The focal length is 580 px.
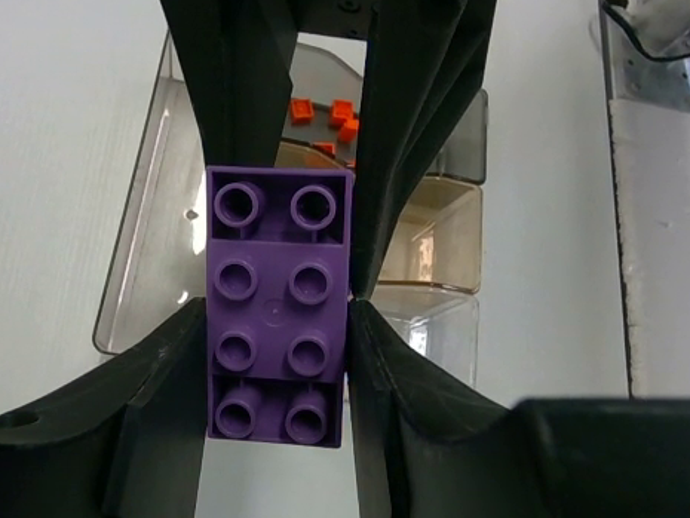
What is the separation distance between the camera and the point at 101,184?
0.404 meters

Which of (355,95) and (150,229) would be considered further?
(355,95)

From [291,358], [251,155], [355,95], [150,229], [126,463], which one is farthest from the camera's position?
[355,95]

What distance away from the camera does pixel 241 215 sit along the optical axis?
12.8 centimetres

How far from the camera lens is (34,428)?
67mm

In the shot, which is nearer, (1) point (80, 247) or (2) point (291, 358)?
(2) point (291, 358)

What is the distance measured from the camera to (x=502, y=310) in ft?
1.536

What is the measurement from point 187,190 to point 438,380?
35.9 centimetres

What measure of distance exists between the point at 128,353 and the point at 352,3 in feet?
0.385

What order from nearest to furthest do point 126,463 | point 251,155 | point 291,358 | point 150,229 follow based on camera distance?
point 126,463, point 291,358, point 251,155, point 150,229

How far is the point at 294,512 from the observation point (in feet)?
1.256

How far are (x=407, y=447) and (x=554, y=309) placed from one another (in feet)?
1.463

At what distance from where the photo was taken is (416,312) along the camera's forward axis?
1.446ft

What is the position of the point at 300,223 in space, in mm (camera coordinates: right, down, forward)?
(-10, -8, 124)

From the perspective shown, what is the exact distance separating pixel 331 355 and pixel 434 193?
1.062 feet

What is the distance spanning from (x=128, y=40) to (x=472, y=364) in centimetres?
36.6

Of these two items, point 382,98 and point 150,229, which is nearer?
point 382,98

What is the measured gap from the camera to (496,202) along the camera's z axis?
495 mm

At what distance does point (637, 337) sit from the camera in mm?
491

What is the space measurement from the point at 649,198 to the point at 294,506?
1.329 feet

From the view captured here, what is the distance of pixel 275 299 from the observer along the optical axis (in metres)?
0.126

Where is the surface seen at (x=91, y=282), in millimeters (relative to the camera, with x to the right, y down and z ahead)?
(-173, 16, 384)

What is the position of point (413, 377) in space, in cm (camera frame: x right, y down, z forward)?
(1.1, 1.9, 9.5)
